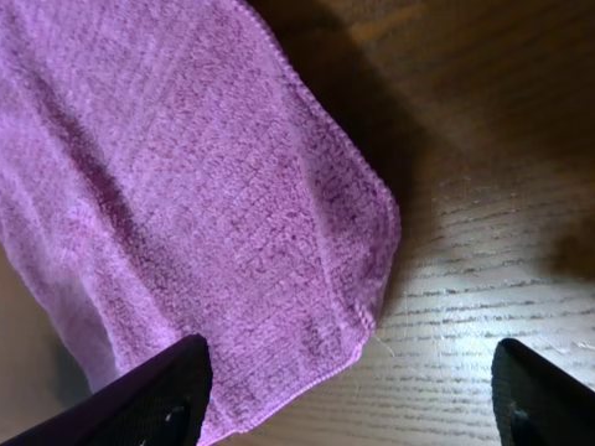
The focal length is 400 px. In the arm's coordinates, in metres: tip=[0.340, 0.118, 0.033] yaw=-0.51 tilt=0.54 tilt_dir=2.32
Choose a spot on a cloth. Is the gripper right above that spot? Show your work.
Cloth: pixel (180, 197)
Spot straight below the gripper: (418, 295)
Gap right in the picture ≈ -0.110 m
Gap up in the picture ≈ 0.021 m
Picture right, in the arm's axes = (cos(yaw), sin(yaw)) = (cos(-0.51), sin(-0.51)) = (0.873, -0.488)
Picture up, in the arm's axes = (-sin(yaw), cos(yaw)) = (0.488, 0.873)
Move = gap right × picture right + gap up × picture up = -0.110 × (0.873, -0.488) + 0.021 × (0.488, 0.873) = (-0.086, 0.072) m
New position = tip + move = (0.340, 0.118) + (-0.086, 0.072) = (0.254, 0.190) m
Distance to move = √((-0.086)² + 0.072²) = 0.112 m
Lined up (within 0.02 m)? 0.112 ≥ 0.02, so no
